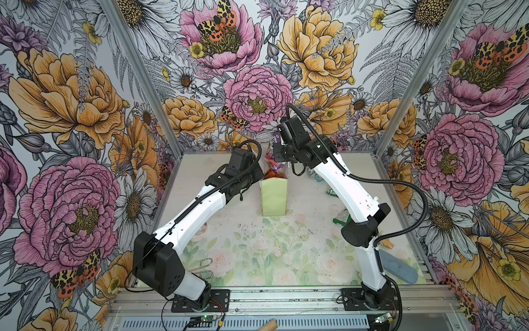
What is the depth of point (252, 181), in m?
0.71
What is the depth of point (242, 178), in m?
0.64
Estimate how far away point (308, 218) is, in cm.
97.5
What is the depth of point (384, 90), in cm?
98.8
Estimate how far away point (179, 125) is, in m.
1.13
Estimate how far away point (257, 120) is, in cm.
110.3
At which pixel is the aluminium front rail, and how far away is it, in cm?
(331, 296), 78.8 cm
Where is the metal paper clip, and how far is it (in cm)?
(195, 270), 82.6 cm
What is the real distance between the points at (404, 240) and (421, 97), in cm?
63.4
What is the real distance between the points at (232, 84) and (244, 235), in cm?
68.2
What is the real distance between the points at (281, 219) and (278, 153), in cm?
39.2
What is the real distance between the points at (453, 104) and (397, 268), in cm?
64.5
